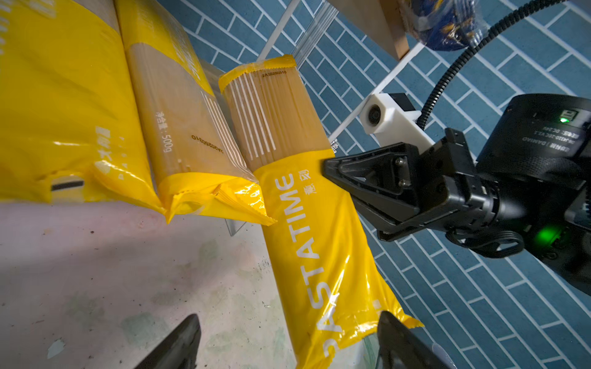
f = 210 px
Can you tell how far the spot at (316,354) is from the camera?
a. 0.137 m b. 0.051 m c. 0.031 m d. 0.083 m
a

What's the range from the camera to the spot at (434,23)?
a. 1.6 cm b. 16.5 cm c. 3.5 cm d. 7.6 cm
b

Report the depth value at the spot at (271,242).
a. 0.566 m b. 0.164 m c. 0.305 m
b

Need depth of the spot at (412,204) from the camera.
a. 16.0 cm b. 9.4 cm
a

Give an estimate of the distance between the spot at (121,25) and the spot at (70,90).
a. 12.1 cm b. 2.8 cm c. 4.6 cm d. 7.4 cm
a

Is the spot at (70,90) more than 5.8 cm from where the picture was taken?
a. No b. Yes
b

